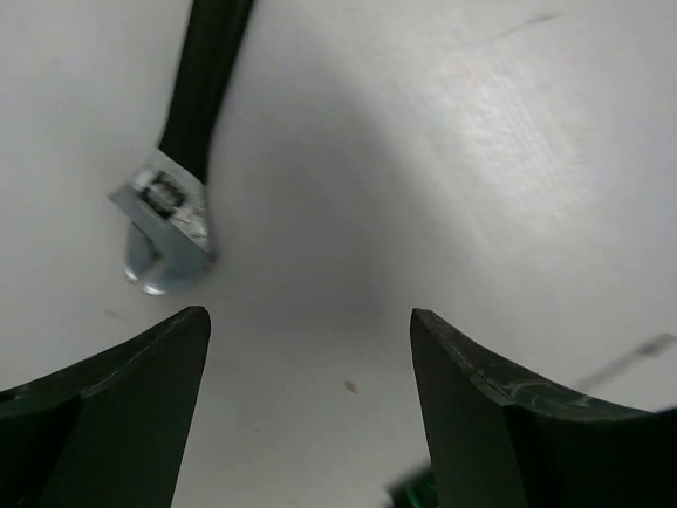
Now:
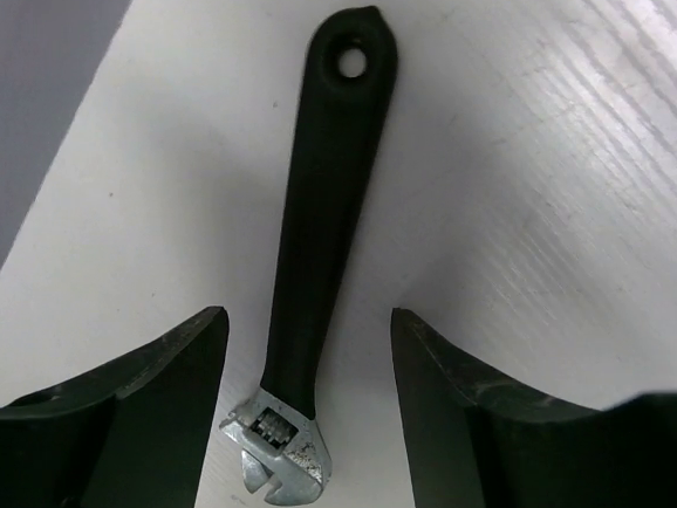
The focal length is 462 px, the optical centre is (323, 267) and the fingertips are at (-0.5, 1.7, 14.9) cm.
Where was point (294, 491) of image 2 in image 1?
[176, 263]
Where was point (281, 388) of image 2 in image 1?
[179, 150]
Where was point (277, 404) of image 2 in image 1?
[171, 167]
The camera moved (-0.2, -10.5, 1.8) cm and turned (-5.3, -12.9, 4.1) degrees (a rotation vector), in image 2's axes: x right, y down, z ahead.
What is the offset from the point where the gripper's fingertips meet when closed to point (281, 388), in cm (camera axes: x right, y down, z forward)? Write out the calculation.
Match in image 1: (179, 150)
Lens distortion: small
Without the rotation = (179, 150) rotated by (5.3, 12.9, -4.1) degrees = (276, 117)
Disparity in y = 117 − 388 = -271 px
Pixels from centre = 117 − 267 = -150 px
Depth = (focal length × move down − pixels from centre × move ahead) / disparity = (462 × (-10.5) − (-150) × 1.8) / (-271) = (-4851 − (-270)) / (-271) = -4581 / (-271) = 16.9 cm
Right of the camera = (x − centre x) × depth / focal length = (281 − 323) × 16.9 / 462 = -1.5 cm
Down from the camera = (y − centre y) × depth / focal length = (388 − 267) × 16.9 / 462 = 4.4 cm
From the fingertips = (right, down, depth) − fingertips = (-1.5, 4.4, 16.9) − (-0.5, 1.7, 14.9) = (-1.0, 2.7, 2.0) cm
Between the fingers? no
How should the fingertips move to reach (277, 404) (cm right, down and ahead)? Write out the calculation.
Match in image 1: (171, 167)
Lens distortion: small
Without the rotation = (171, 167) rotated by (5.3, 12.9, -4.1) degrees = (270, 134)
Disparity in y = 134 − 404 = -270 px
Pixels from centre = 134 − 267 = -133 px
Depth = (focal length × move down − pixels from centre × move ahead) / disparity = (462 × (-10.5) − (-133) × 1.8) / (-270) = (-4851 − (-239.4)) / (-270) = -4611.6 / (-270) = 17.1 cm
Right of the camera = (x − centre x) × depth / focal length = (277 − 323) × 17.1 / 462 = -1.7 cm
Down from the camera = (y − centre y) × depth / focal length = (404 − 267) × 17.1 / 462 = 5.1 cm
From the fingertips = (right, down, depth) − fingertips = (-1.7, 5.1, 17.1) − (-0.5, 1.7, 14.9) = (-1.2, 3.4, 2.2) cm
Between the fingers? no
